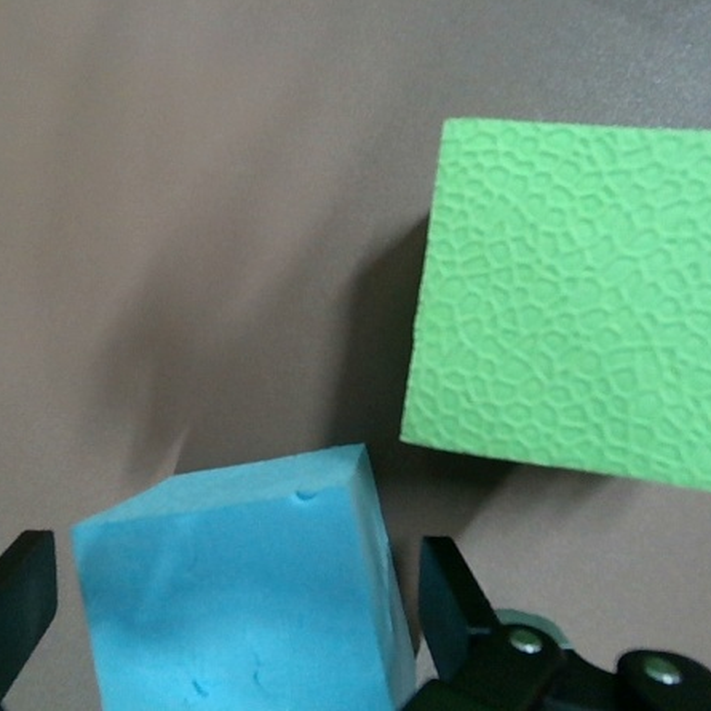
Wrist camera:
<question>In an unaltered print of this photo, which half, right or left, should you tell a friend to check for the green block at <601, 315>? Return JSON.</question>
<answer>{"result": "right"}</answer>
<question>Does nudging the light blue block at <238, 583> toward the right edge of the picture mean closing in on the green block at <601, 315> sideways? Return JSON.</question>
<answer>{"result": "yes"}</answer>
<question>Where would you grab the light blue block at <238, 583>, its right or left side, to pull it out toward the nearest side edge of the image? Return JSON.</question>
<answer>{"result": "left"}</answer>
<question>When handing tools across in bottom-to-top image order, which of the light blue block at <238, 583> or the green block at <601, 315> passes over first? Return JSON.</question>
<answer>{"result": "the light blue block"}</answer>
